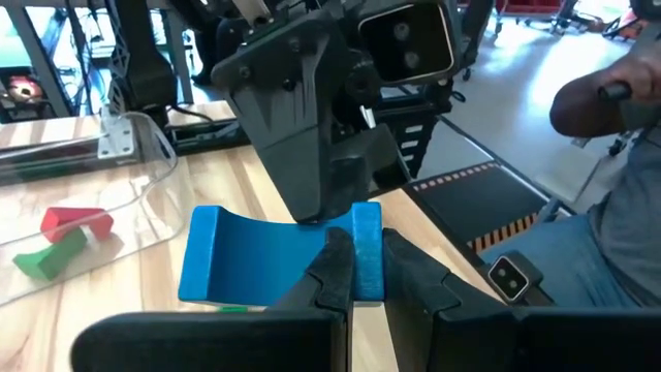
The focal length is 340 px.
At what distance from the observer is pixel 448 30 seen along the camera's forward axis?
16.9cm

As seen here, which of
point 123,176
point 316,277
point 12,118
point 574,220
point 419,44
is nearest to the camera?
point 316,277

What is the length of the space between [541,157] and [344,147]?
242.9cm

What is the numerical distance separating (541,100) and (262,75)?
11.213 feet

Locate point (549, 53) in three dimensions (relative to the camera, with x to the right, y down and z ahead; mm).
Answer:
(2608, -1645, 3997)

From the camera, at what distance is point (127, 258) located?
41.0 cm

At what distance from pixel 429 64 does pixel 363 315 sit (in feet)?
0.957

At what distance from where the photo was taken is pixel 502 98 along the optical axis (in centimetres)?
288.4

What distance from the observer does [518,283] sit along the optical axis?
389mm

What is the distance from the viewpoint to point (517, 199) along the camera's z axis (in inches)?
71.67

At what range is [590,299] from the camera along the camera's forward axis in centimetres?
67.7

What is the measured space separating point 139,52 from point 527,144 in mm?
2467

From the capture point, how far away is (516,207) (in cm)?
177.2

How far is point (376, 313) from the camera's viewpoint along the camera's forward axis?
38.6cm

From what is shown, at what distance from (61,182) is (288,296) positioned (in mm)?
596

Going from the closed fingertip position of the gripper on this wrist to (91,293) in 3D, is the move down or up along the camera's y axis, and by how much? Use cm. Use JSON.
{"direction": "down", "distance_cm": 9.8}

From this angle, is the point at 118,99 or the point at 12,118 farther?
the point at 12,118

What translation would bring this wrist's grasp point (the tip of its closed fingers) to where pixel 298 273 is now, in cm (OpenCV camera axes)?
(-2.2, 0.9, 0.5)

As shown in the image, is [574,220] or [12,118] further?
[12,118]

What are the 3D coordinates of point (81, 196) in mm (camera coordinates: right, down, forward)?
(-367, 11, 481)

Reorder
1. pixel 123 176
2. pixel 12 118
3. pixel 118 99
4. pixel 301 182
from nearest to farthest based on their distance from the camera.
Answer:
pixel 301 182, pixel 118 99, pixel 123 176, pixel 12 118

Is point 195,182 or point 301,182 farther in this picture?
point 195,182

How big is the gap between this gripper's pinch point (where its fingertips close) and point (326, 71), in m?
0.077

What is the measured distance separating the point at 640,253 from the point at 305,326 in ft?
2.810

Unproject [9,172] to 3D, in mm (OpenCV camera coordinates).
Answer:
(-474, -26, 485)

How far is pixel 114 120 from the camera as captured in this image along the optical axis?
0.562 metres

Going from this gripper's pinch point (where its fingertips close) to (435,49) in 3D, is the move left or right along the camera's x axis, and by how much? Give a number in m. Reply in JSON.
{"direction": "right", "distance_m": 0.044}
